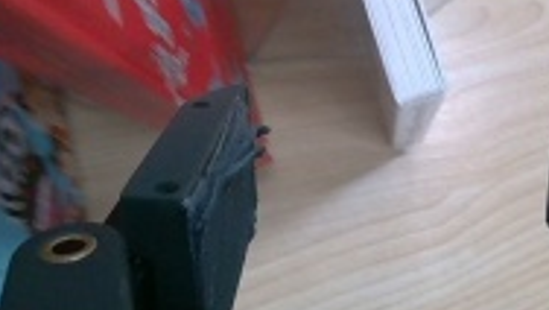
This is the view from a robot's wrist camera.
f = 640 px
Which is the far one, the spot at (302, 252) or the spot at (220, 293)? It's the spot at (302, 252).
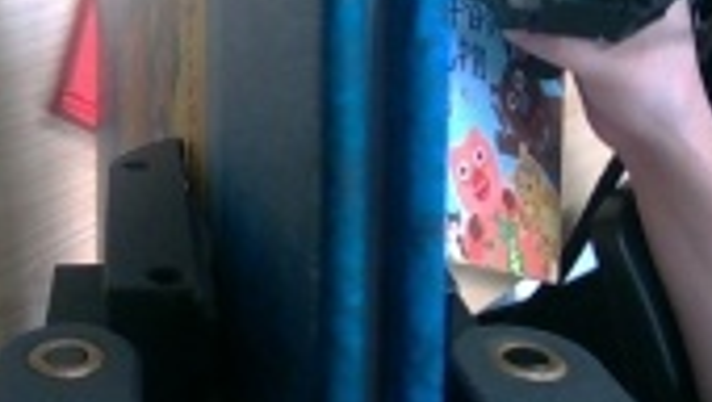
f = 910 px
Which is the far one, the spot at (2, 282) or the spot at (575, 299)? It's the spot at (575, 299).
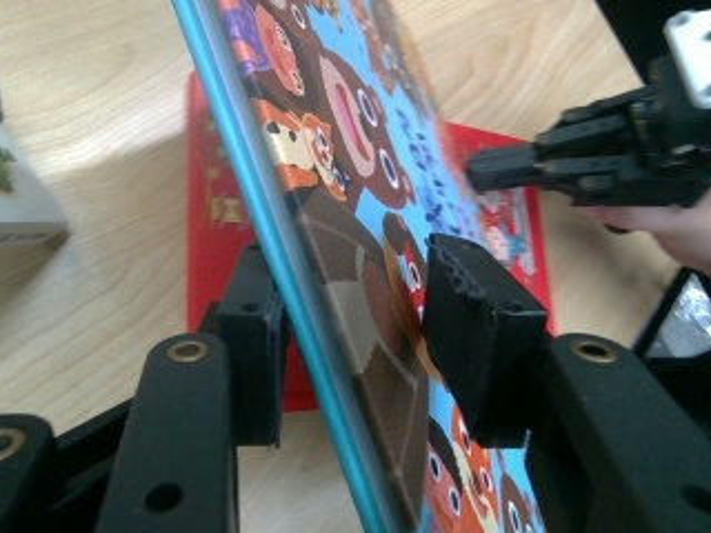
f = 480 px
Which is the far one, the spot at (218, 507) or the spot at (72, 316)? It's the spot at (72, 316).
